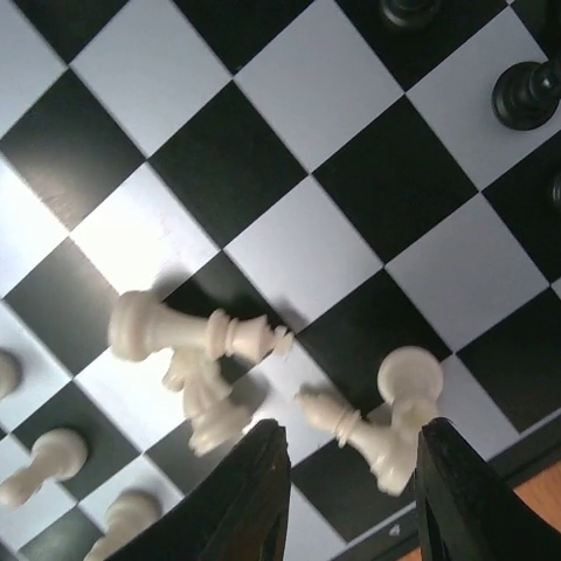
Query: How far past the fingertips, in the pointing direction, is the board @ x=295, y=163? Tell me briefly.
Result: About 5.1 centimetres.
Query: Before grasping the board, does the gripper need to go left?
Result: Yes.
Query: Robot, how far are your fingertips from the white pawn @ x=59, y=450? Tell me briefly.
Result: Estimated at 9.9 centimetres.
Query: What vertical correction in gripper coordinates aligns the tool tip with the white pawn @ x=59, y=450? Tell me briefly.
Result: Shift 3.4 centimetres down.
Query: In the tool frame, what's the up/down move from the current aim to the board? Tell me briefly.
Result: Approximately 4.7 centimetres up.
